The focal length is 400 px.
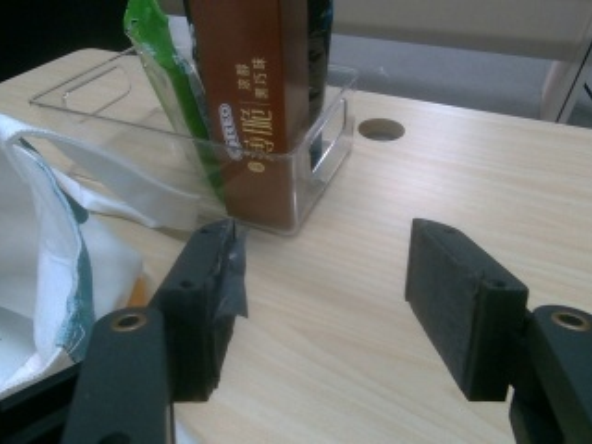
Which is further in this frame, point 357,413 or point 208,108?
point 208,108

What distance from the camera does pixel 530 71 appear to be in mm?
2043

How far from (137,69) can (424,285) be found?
0.455 metres

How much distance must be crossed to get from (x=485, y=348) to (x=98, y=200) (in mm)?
348

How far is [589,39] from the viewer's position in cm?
124.6

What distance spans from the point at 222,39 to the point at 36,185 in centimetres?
12.6

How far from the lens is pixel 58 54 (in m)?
1.380

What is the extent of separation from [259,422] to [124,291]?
0.111m

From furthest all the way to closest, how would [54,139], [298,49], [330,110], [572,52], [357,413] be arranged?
[572,52] → [330,110] → [298,49] → [357,413] → [54,139]

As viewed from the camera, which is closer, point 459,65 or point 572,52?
point 572,52

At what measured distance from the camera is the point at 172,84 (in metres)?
0.259

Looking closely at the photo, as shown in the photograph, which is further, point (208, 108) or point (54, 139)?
point (208, 108)

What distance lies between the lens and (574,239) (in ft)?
1.002

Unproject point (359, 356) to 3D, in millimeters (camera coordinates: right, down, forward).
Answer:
(38, 80, 240)

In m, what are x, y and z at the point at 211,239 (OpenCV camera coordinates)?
(-0.017, 0.003, 0.079)

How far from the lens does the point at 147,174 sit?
8.14 inches

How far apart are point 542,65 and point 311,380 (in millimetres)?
2411

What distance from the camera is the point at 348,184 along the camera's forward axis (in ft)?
1.194

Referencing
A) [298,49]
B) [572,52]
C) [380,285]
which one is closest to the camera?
[298,49]

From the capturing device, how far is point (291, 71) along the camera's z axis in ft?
0.789

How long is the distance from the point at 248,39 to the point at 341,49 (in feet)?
7.561

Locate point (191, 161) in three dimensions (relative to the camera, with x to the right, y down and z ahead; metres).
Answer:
(-0.079, -0.045, 0.301)

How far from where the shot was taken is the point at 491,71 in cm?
206.0
